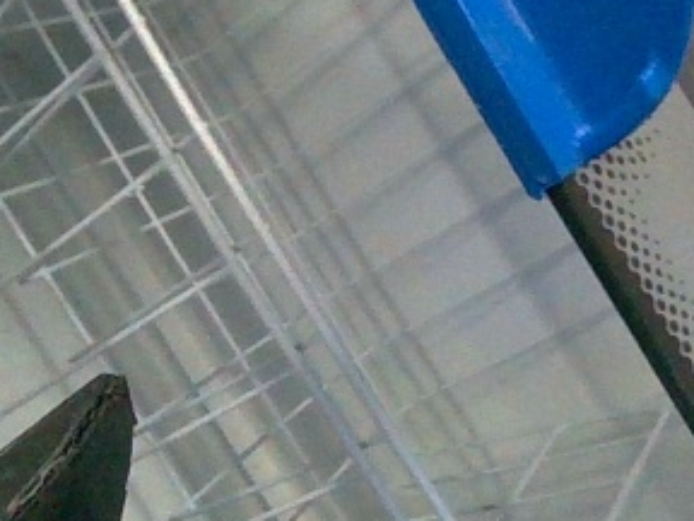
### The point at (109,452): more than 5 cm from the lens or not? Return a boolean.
true

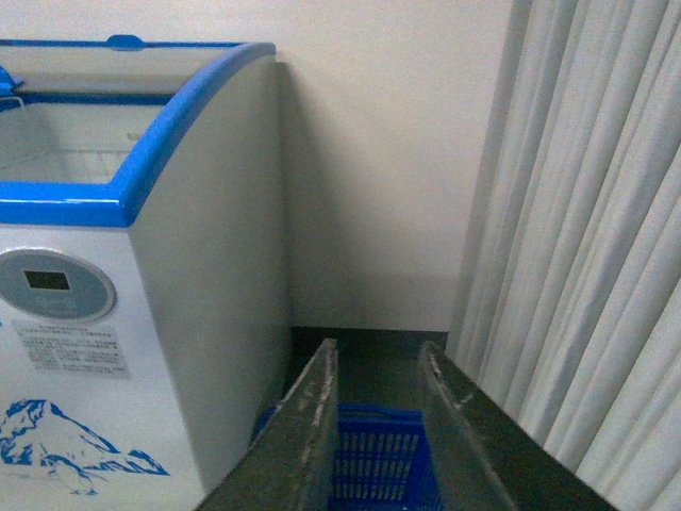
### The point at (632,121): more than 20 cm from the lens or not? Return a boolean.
true

